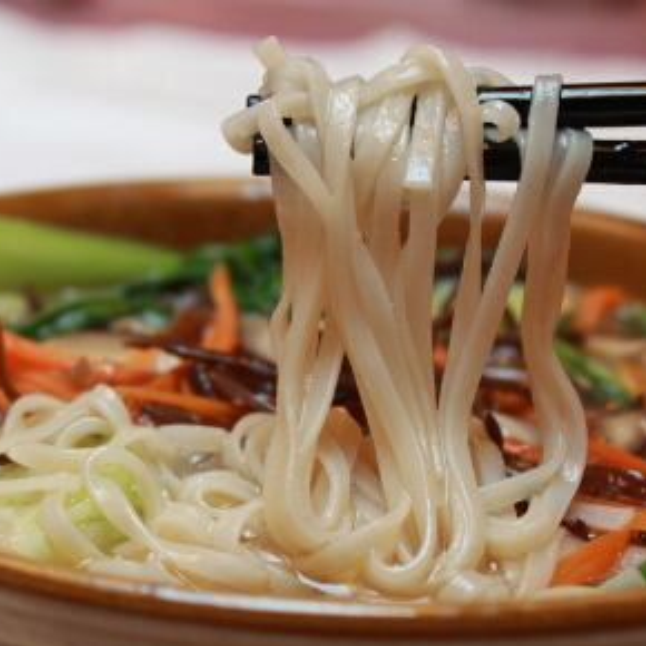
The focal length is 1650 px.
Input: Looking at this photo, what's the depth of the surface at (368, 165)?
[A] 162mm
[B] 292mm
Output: B
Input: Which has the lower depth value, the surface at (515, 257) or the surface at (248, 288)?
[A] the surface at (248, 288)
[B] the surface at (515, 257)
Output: B
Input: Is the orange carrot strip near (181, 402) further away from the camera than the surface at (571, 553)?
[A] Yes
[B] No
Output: A
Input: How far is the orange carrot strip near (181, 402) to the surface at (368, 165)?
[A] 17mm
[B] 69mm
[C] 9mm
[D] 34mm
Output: B
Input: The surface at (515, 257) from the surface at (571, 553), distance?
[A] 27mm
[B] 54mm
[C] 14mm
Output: B
